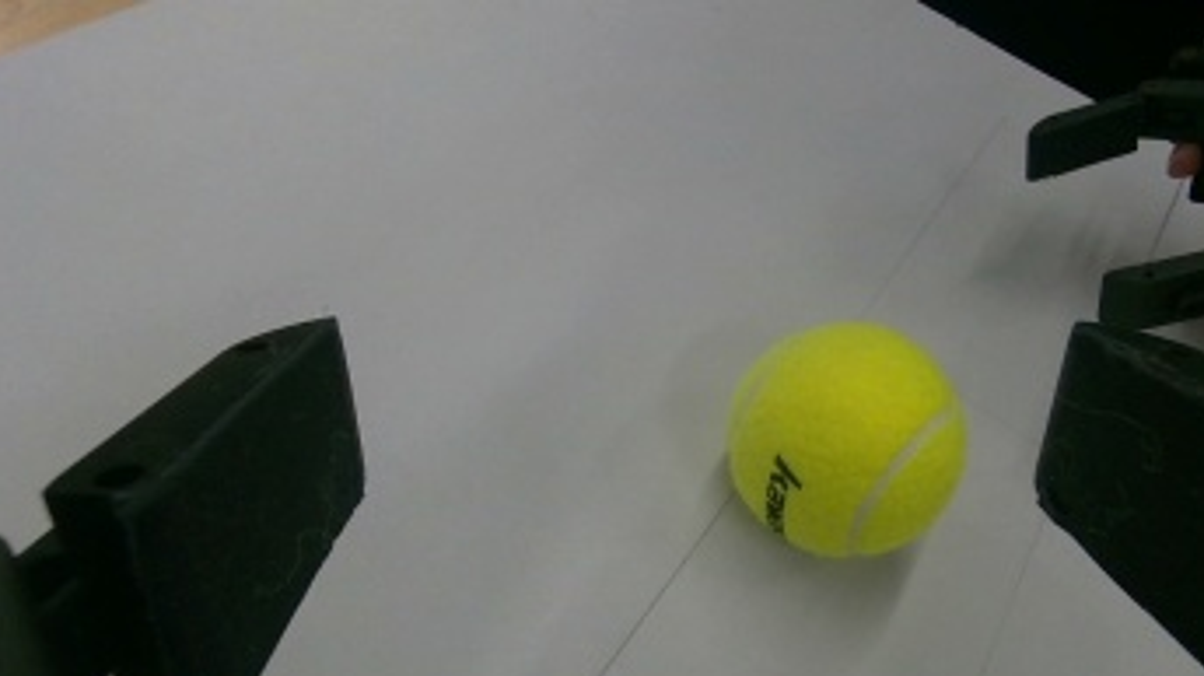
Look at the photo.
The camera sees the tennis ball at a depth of 19 cm.
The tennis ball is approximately 6 cm in width.
